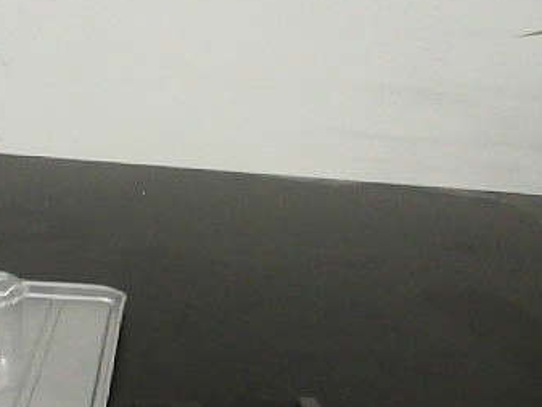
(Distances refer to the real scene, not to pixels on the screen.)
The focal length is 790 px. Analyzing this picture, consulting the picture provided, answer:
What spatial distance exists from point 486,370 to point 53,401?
305 millimetres

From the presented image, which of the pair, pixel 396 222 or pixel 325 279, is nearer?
pixel 325 279

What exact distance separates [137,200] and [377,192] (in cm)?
30.4

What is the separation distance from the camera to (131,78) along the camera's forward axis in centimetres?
96.7

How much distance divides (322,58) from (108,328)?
53.4 cm

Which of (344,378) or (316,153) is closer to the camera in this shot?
(344,378)

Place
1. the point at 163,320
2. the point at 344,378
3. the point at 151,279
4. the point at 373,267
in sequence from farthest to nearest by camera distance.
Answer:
the point at 373,267 > the point at 151,279 > the point at 163,320 > the point at 344,378

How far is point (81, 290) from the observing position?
0.599 meters

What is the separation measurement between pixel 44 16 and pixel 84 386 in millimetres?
587

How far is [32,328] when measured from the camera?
54.0cm

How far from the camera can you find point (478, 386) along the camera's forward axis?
554 millimetres

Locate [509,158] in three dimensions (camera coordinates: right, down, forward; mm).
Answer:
(299, -56, 1044)

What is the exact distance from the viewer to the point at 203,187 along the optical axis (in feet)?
3.046

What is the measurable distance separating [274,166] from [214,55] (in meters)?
0.157

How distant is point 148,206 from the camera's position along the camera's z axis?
0.836 metres

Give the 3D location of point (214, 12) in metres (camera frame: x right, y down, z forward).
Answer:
(-0.067, -0.226, 0.954)

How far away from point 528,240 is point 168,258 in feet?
1.316

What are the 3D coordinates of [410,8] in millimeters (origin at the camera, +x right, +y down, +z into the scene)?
(163, -229, 976)

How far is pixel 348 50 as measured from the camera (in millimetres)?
983

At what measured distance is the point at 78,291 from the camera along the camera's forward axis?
59.9cm

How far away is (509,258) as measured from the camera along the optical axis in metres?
0.813

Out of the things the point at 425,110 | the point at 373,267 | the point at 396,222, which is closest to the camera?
the point at 373,267

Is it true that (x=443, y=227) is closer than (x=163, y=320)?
No
